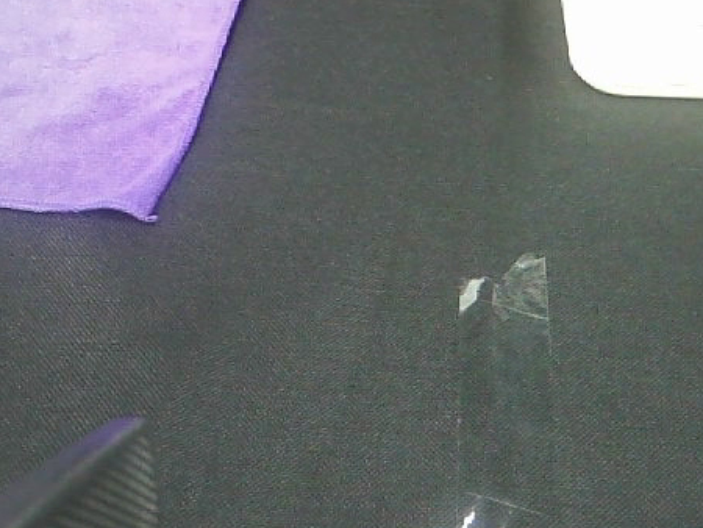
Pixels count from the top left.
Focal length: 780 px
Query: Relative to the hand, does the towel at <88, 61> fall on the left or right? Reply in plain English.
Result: Relative to the gripper, the towel at <88, 61> is on the left.
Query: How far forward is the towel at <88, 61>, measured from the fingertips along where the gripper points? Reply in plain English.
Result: For the fingertips to be even with the towel at <88, 61>, the arm must advance 15.0 inches.
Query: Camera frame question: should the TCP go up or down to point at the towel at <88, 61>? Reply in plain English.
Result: For the fingers to point right at the towel at <88, 61>, the wrist-cam view says move up.
